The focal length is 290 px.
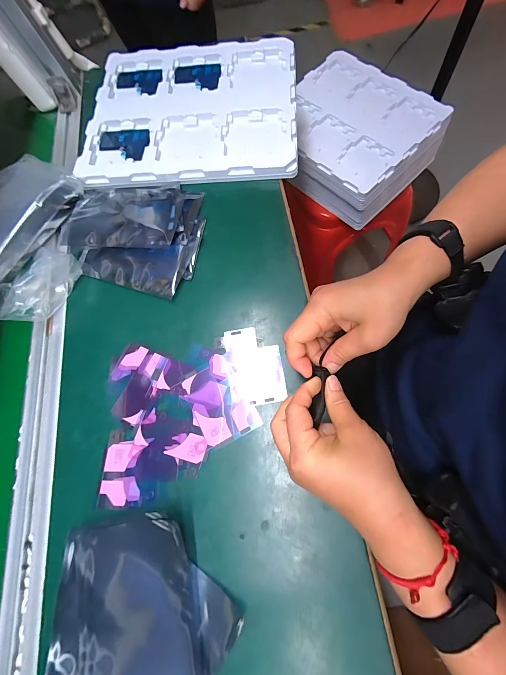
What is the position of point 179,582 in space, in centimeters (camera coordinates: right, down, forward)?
(-6.1, 20.9, 27.2)

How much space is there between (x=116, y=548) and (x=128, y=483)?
2.01 inches

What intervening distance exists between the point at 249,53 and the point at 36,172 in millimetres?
381

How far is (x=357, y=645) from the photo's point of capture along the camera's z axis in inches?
27.27

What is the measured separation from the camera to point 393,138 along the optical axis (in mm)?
544

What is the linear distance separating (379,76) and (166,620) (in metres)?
0.946

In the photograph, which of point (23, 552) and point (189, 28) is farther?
point (189, 28)

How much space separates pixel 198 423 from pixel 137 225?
0.845 ft

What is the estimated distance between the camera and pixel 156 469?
31.0 cm

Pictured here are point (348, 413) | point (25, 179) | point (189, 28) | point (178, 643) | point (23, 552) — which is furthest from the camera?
point (189, 28)

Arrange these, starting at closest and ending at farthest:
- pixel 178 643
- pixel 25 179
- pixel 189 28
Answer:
pixel 178 643, pixel 25 179, pixel 189 28

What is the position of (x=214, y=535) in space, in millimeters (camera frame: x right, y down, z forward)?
(-33, 180, 285)

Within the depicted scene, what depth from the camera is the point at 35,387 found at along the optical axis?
1.192ft

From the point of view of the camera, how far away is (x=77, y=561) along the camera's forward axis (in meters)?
0.291

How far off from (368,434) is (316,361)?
81mm

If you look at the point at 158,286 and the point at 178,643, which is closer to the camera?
the point at 178,643

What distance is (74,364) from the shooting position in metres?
0.363

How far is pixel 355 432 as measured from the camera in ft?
0.710

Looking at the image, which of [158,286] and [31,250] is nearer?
[158,286]

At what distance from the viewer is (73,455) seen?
33.1 cm

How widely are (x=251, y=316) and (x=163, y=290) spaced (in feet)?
0.367

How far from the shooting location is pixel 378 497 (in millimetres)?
195

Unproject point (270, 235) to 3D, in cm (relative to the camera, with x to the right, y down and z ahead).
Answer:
(2.6, -14.0, 38.3)
